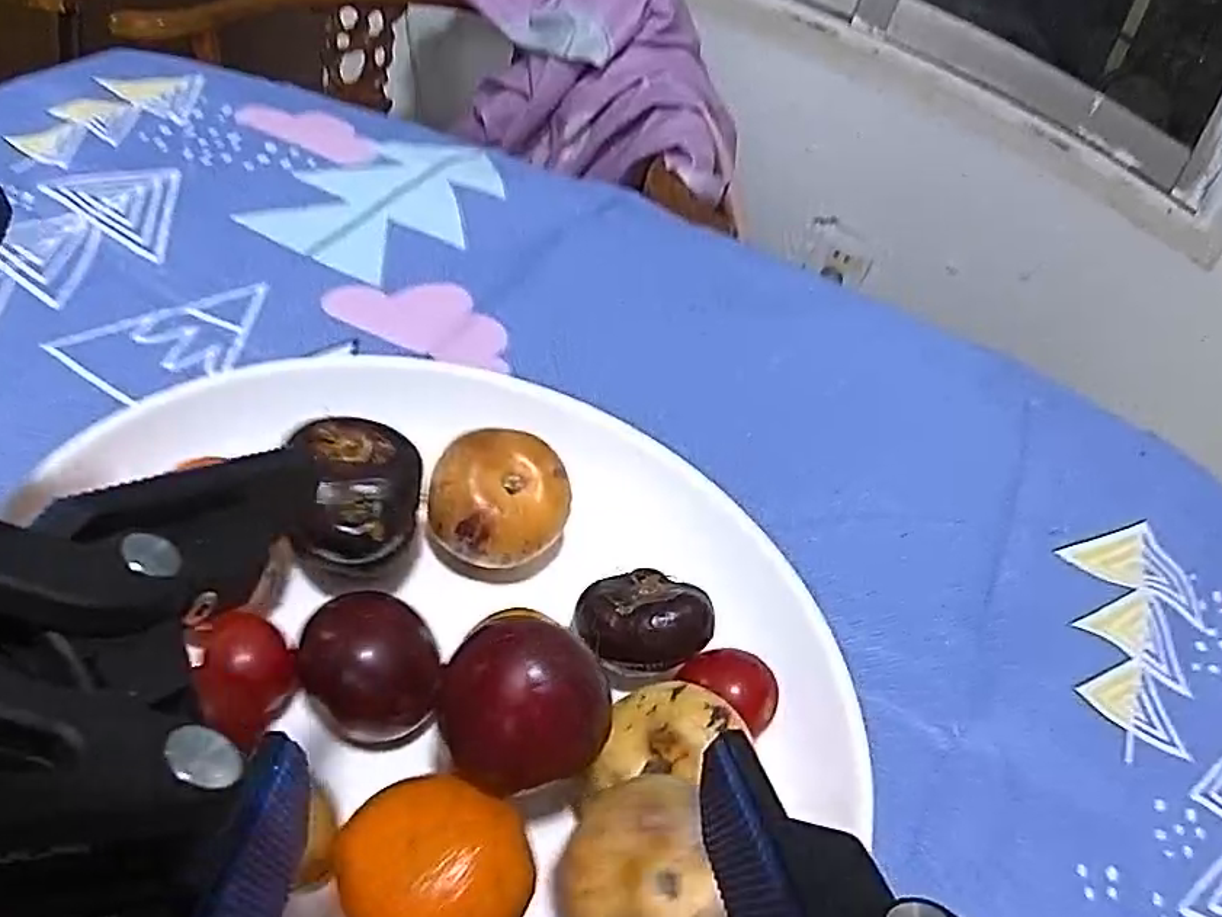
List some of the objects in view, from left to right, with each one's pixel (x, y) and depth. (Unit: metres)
1. brown chestnut: [499, 499], 0.264 m
2. brown chestnut: [641, 624], 0.248 m
3. yellow potato: [667, 727], 0.211 m
4. red cherry tomato: [738, 677], 0.241 m

